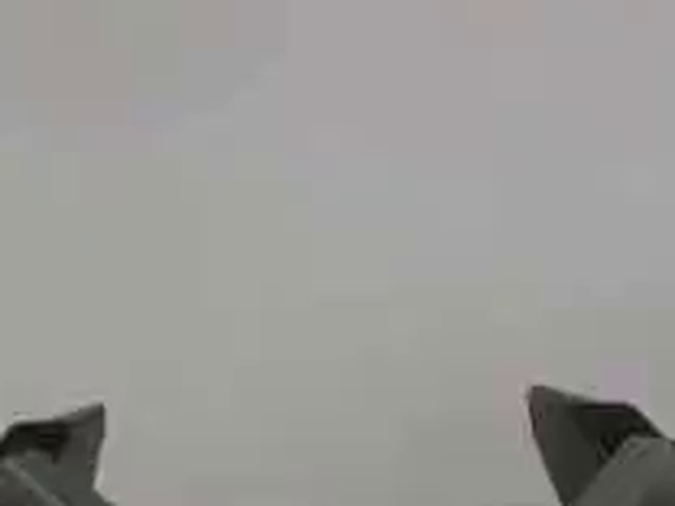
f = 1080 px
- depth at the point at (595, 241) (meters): 0.407
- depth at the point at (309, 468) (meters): 0.325
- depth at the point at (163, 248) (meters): 0.412
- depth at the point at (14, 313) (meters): 0.384
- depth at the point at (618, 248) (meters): 0.405
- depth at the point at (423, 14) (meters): 0.565
